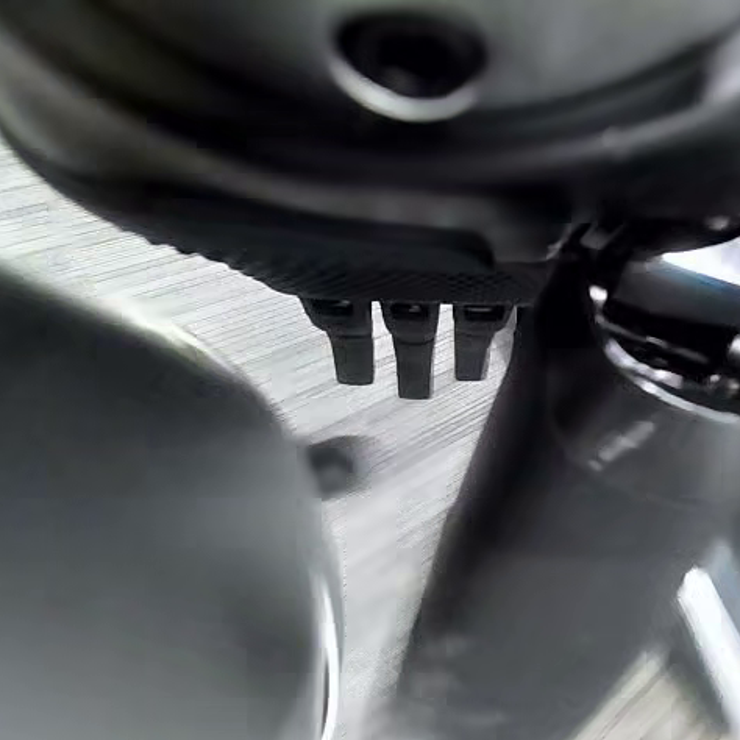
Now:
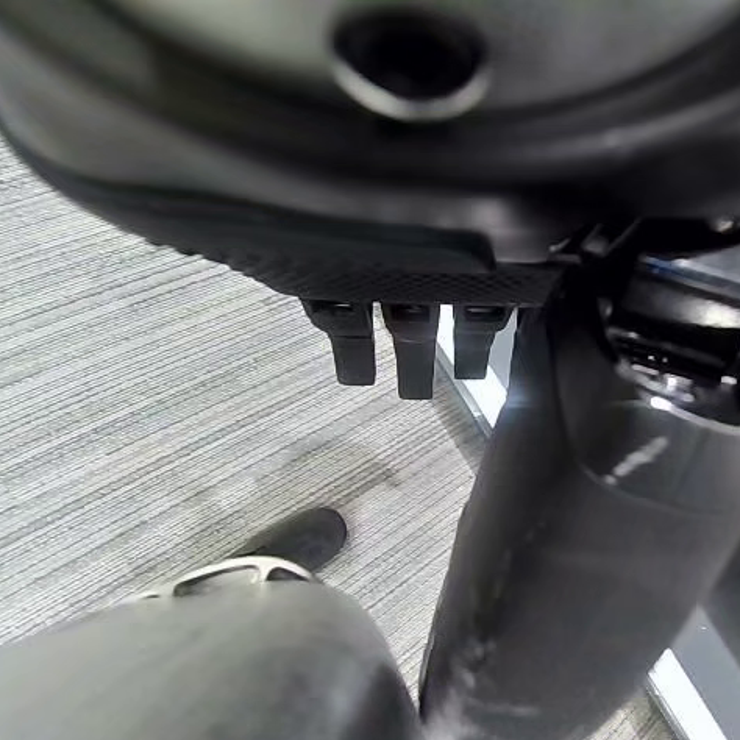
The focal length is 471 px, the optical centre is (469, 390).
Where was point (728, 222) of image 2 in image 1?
on the gripper
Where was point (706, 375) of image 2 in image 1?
on the gripper
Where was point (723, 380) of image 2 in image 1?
on the gripper
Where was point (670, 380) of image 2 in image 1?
on the gripper
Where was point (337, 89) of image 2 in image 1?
on the gripper
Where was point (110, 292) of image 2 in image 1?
hidden
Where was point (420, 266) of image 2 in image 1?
on the gripper
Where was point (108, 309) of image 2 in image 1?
hidden
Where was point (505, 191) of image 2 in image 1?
on the gripper
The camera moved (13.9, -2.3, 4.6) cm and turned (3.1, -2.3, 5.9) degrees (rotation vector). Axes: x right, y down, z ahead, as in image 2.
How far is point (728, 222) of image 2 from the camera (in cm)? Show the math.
Same point in image 1: it moves with the camera, so can't triangulate
Depth by eye ≈ 5.9 cm
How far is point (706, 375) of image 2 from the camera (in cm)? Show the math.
Same point in image 1: it moves with the camera, so can't triangulate
Depth by eye ≈ 6.5 cm
